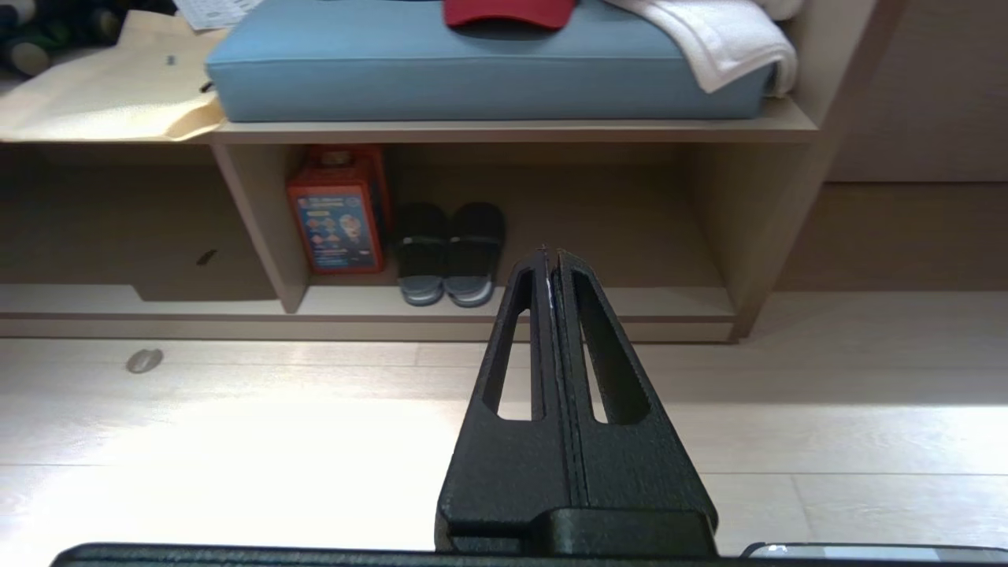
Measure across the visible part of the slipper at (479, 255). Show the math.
Actual span ≈ 10.0 cm
Edges: (447, 251), (499, 258)
Span in pixels = √((499 - 447)² + (258 - 251)²) = 52 px
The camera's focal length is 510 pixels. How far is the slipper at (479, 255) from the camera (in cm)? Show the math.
Distance from the camera = focal length · actual span / span in pixels = 510 · 10.0 / 52 = 98.1 cm
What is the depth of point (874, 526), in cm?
71.7
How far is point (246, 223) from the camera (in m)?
0.772
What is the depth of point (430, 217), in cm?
105.0
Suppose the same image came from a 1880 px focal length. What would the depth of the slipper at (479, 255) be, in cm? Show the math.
Distance from the camera = focal length · actual span / span in pixels = 1880 · 10.0 / 52 = 361.5 cm
